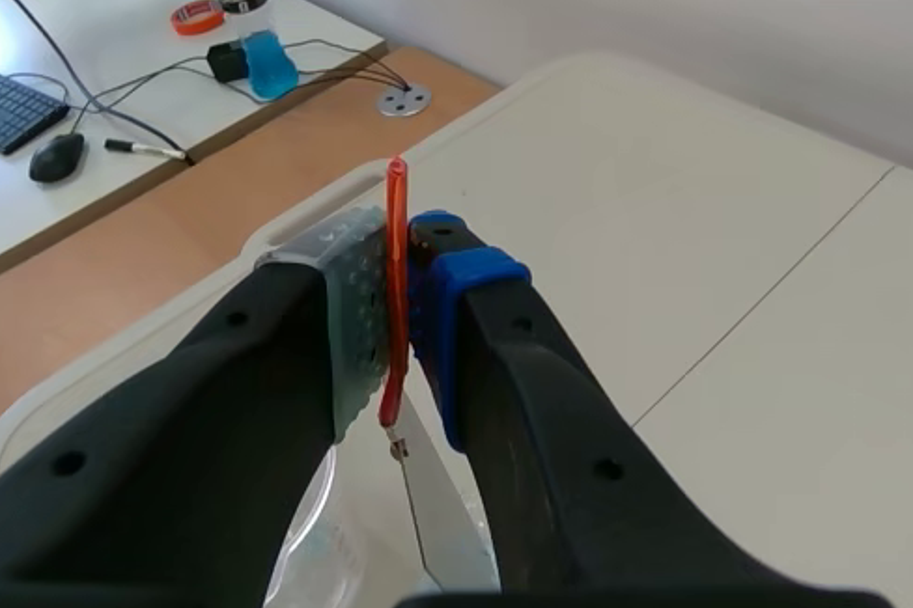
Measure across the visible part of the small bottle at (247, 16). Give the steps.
Physical size ≈ 6.0 cm
Edge pixels: (230, 23), (272, 7)
Size in pixels = √((272 − 230)² + (23 − 7)²) = 45 px
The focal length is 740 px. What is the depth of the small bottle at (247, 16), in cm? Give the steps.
Depth = focal length × physical size / size in pixels = 740 × 6.0 / 45 = 98.7 cm
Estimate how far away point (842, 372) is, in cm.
38.5
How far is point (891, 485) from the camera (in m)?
0.340
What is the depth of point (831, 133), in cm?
67.4
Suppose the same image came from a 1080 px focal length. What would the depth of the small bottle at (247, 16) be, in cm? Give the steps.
Depth = focal length × physical size / size in pixels = 1080 × 6.0 / 45 = 144.0 cm
